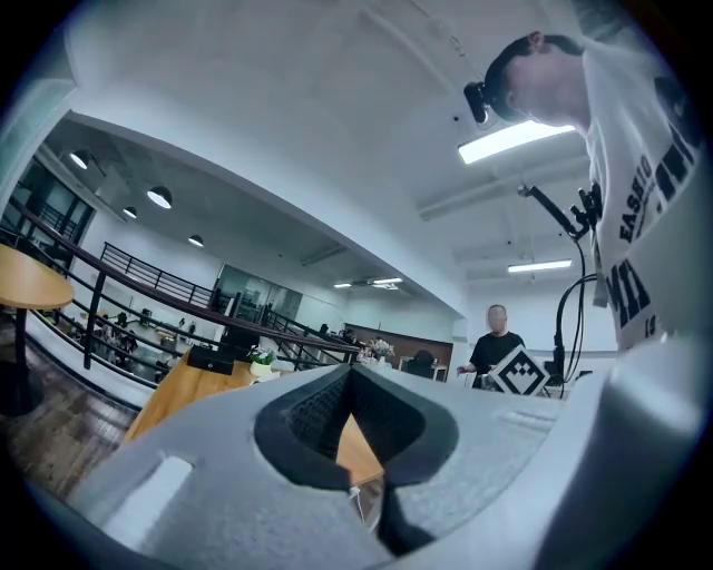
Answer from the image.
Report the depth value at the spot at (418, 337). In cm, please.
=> 509.6 centimetres or so.
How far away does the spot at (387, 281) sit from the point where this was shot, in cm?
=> It's roughly 521.1 centimetres from the lens.
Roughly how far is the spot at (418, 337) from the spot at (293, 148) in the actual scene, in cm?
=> That's roughly 557.6 centimetres.
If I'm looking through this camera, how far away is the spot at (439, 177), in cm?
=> Depth: 228.6 centimetres.
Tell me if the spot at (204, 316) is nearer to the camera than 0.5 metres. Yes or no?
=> no
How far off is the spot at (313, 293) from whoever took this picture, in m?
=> It's about 7.061 metres away.
